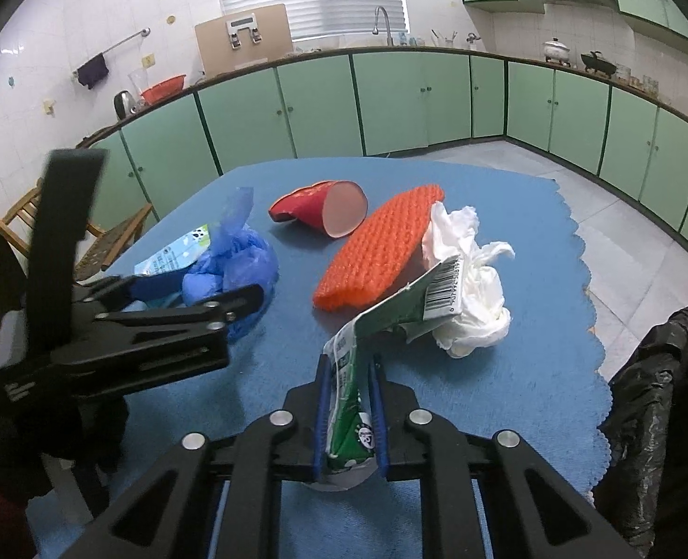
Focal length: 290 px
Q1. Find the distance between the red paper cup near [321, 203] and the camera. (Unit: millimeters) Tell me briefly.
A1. The camera is separated from the red paper cup near [321, 203] by 232 mm.

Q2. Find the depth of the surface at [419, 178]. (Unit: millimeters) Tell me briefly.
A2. The z-distance from the camera to the surface at [419, 178] is 332 mm.

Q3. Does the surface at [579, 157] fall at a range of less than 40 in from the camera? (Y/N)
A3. N

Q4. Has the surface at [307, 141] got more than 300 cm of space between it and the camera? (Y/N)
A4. N

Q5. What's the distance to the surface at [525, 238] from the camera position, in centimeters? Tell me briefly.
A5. The camera sees the surface at [525, 238] at a depth of 21.9 cm.

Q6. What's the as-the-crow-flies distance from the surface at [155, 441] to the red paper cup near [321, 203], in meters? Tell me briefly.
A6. Between the surface at [155, 441] and the red paper cup near [321, 203], the distance is 0.219 m.

